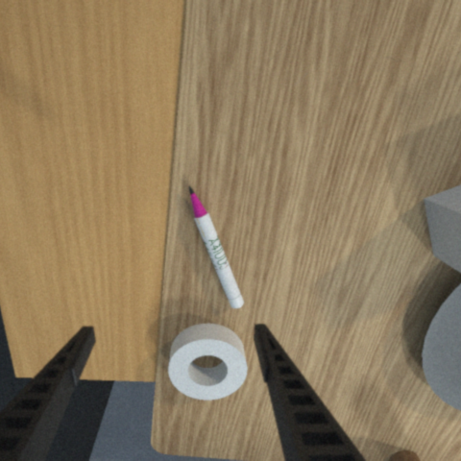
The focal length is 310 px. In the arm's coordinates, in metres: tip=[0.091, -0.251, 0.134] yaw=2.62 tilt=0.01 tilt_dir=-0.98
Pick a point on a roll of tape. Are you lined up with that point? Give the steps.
Roll of tape: at (207, 377)
Spot straight below the gripper: (186, 236)
Gap right in the image ~ 0.016 m
Gap up in the image ~ -0.124 m
Image right, in the arm's axes = (cos(yaw), sin(yaw)) = (cos(2.62), sin(2.62)) = (-0.867, 0.498)
Image up, in the arm's axes = (-sin(yaw), cos(yaw)) = (-0.498, -0.867)
Move = gap right * image right + gap up * image up = 0.016 * (-0.867, 0.498) + (-0.124) * (-0.498, -0.867) = (0.048, 0.115) m
Target = tip + move = (0.091, -0.251) + (0.048, 0.115) = (0.139, -0.136) m
Length of the move = sqrt(0.048**2 + 0.115**2) = 0.125 m
Lined up (within 0.02 m)? 0.125 >= 0.02, so no
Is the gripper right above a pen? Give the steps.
Pen: at (216, 252)
Spot straight below the gripper: (186, 236)
Gap right in the image ~ 0.021 m
Gap up in the image ~ -0.007 m
Image right, in the arm's axes = (cos(yaw), sin(yaw)) = (cos(2.62), sin(2.62)) = (-0.867, 0.498)
Image up, in the arm's axes = (-sin(yaw), cos(yaw)) = (-0.498, -0.867)
Move = gap right * image right + gap up * image up = 0.021 * (-0.867, 0.498) + (-0.007) * (-0.498, -0.867) = (-0.015, 0.017) m
Target = tip + move = (0.091, -0.251) + (-0.015, 0.017) = (0.076, -0.234) m
Length of the move = sqrt((-0.015)**2 + 0.017**2) = 0.023 m
Lined up (within 0.02 m)? 0.023 >= 0.02, so no
